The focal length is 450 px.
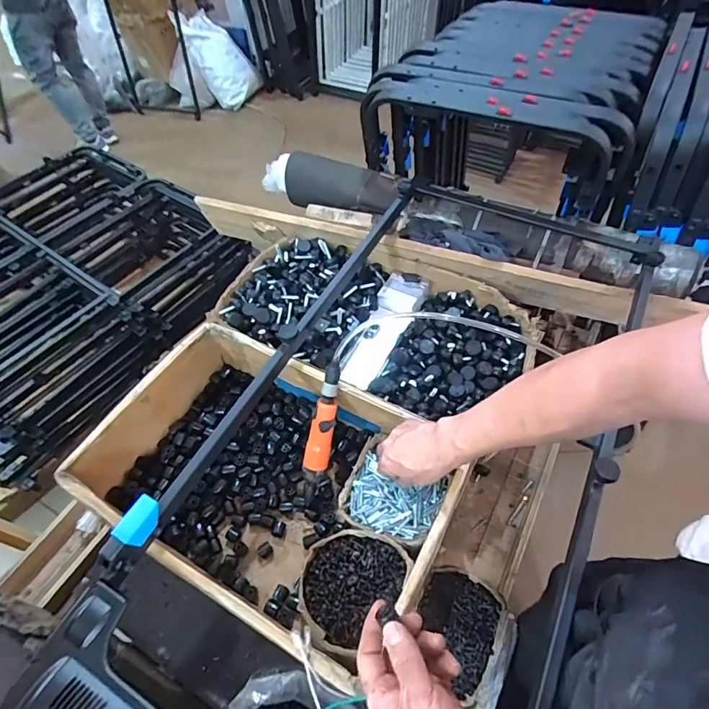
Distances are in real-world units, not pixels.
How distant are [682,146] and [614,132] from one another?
0.119m

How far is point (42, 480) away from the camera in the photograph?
144.6 centimetres

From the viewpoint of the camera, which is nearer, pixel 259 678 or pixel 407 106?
pixel 259 678

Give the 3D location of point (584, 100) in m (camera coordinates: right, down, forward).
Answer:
(0.428, -0.472, 0.827)

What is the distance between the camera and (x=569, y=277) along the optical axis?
2.709 ft

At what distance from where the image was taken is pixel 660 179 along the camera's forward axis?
0.854m

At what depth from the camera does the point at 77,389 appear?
147.5 cm

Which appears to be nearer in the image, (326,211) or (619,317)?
(619,317)

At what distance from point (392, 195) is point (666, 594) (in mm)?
875

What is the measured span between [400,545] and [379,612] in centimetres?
22.7

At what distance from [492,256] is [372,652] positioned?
2.253ft

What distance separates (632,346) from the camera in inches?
15.97

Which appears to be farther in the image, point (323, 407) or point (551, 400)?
point (323, 407)

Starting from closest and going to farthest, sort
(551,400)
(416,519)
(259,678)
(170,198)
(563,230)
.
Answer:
(551,400) < (259,678) < (416,519) < (563,230) < (170,198)

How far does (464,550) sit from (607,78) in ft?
3.012

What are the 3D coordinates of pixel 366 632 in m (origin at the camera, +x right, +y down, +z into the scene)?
(0.012, 0.274, 0.438)

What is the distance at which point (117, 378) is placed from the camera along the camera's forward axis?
157.7cm

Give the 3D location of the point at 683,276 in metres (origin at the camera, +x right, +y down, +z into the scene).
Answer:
(0.614, -0.146, 0.831)

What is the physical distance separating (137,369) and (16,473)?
18.80 inches

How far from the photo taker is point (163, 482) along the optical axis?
773 millimetres

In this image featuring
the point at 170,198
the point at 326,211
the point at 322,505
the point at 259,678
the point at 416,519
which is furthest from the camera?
the point at 170,198

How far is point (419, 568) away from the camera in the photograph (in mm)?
560

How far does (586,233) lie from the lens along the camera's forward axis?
2.726ft
